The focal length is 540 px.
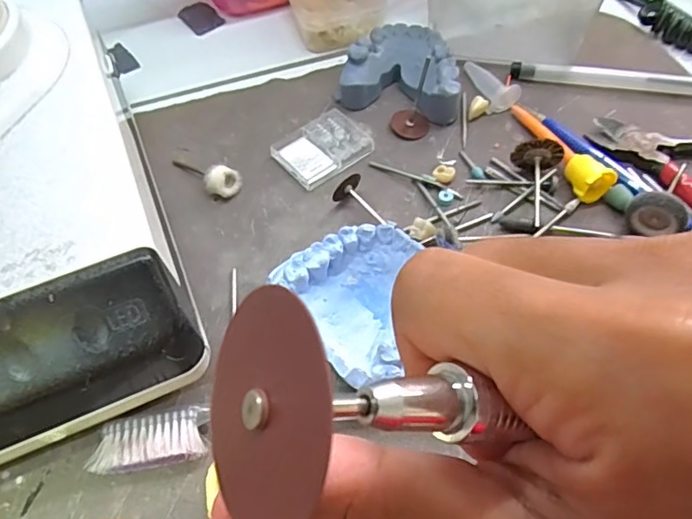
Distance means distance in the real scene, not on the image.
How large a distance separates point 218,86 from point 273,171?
8.1 centimetres

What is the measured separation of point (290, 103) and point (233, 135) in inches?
1.55

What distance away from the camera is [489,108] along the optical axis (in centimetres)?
29.7

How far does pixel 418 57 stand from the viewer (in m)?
0.309

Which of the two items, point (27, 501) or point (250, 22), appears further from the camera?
point (250, 22)

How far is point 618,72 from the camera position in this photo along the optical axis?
0.303 metres

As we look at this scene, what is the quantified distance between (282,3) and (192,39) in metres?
0.064

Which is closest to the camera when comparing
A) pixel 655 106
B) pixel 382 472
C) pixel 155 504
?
pixel 382 472

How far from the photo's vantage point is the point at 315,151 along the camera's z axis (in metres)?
0.285

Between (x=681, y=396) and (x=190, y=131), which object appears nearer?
(x=681, y=396)

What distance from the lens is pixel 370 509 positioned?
0.093m

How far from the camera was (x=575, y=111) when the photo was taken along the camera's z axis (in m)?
0.297

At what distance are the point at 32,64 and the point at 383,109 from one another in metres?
0.171

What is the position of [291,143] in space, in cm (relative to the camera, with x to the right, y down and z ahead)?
(-2.9, -6.1, 28.8)

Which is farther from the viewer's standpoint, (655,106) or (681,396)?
(655,106)

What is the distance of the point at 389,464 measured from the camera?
97 millimetres

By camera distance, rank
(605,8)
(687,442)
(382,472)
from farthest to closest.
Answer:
(605,8) → (382,472) → (687,442)

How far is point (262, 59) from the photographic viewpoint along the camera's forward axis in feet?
1.118

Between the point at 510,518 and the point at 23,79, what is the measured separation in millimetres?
231

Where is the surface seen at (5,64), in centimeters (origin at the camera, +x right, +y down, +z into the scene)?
(-13.4, -7.7, 21.5)

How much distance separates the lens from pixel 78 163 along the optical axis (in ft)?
0.663

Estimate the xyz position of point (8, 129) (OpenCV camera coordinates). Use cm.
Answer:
(-13.0, -5.0, 20.9)

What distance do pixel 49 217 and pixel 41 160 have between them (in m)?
0.031
